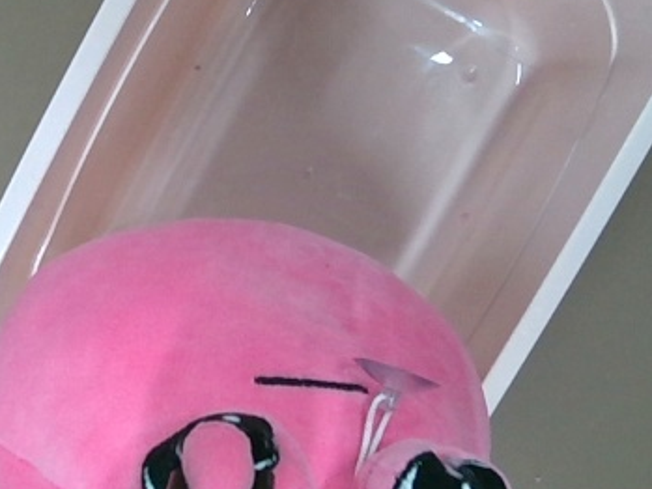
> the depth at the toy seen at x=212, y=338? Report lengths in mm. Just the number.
205
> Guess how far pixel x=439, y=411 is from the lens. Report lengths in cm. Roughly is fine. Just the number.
20
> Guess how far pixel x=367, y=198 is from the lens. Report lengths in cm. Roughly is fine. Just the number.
45
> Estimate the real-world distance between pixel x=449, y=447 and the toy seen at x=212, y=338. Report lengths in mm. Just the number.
71
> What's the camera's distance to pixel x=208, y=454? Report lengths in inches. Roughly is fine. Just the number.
6
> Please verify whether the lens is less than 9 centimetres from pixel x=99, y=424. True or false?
False.
